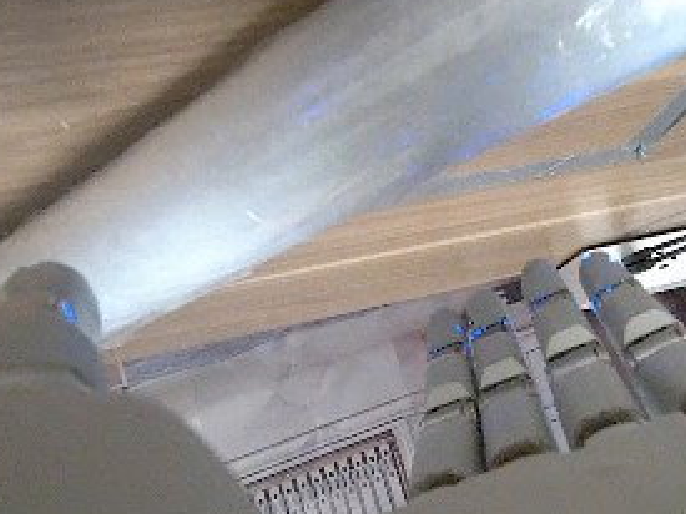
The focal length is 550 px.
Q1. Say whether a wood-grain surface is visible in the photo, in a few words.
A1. Yes, it is visible.

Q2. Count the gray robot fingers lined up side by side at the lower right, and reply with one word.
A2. Four

Q3. Can you measure the point at (x=128, y=313) to the roll near (x=472, y=48)?
A3. approximately 5.8 in

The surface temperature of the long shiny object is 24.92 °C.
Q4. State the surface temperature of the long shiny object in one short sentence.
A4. The surface temperature of the long shiny object is 24.92 °C.

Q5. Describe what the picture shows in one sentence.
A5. A gray robotic hand with its fingers spread is beside a long, shiny, silvery-white object lying over a light wood-grain surface, with a pale floor and a slotted grille below.

